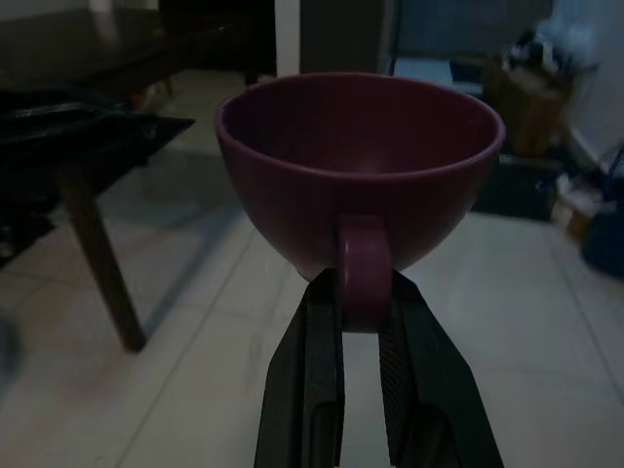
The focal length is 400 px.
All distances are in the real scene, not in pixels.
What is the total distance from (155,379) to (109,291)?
25.0 cm

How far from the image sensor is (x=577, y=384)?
0.951 metres

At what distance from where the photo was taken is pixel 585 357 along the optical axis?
3.314 ft

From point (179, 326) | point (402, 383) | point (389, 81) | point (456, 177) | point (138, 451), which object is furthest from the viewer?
point (179, 326)

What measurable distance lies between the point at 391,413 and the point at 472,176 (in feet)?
0.205

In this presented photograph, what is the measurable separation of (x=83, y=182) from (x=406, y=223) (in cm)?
81.4

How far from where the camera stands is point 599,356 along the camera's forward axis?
1.012m

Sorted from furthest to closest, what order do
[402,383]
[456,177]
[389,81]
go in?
[389,81], [456,177], [402,383]

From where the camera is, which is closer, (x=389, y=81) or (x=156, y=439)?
(x=389, y=81)

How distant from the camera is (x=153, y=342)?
1040mm

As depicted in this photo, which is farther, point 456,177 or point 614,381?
point 614,381

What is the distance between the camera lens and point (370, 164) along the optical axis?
0.599 ft

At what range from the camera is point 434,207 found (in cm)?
10.3

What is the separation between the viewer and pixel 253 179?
0.351 ft

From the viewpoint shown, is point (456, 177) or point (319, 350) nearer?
point (319, 350)

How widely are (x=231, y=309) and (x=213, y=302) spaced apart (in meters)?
0.063

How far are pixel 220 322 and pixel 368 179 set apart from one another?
106.6 centimetres

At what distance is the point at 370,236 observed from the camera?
3.60 inches

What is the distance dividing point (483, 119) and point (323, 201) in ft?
0.249

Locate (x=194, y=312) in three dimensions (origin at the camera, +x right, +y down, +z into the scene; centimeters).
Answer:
(-32.5, 23.2, 112.0)

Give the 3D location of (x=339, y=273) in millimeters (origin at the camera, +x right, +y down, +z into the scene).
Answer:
(7, 10, 88)

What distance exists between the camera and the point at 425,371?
70 millimetres

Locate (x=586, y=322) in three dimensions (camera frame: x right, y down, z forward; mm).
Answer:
(773, 257, 1100)
